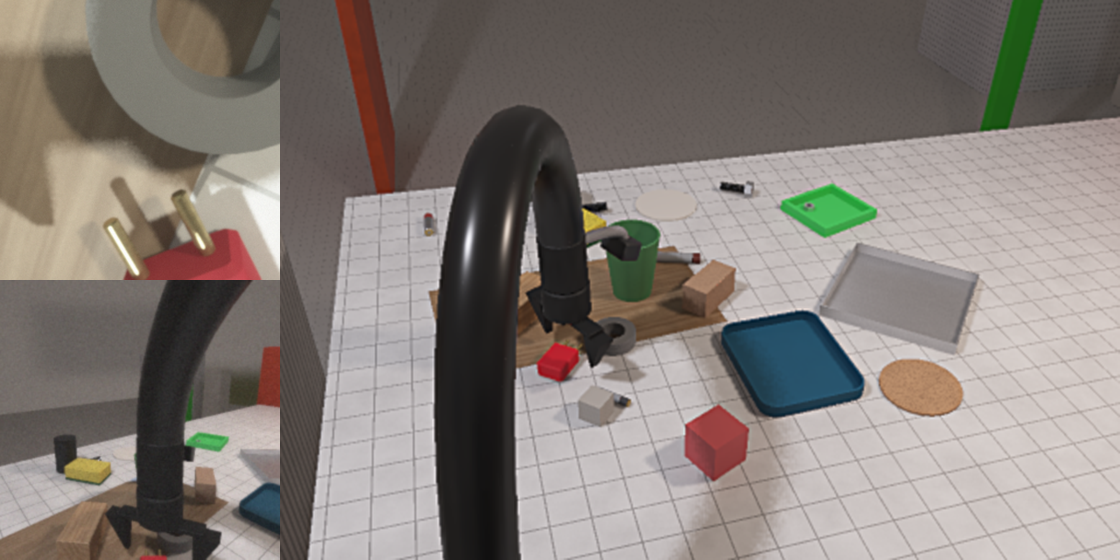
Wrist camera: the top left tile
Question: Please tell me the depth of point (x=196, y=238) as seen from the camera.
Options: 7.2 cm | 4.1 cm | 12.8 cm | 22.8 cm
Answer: 12.8 cm

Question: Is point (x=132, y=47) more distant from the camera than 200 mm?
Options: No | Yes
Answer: No

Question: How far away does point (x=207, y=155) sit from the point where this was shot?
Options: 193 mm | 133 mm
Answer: 133 mm

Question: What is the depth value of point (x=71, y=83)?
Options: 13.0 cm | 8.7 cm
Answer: 13.0 cm

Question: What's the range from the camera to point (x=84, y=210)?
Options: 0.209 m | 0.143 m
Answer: 0.143 m

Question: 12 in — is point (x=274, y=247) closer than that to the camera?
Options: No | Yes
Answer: Yes

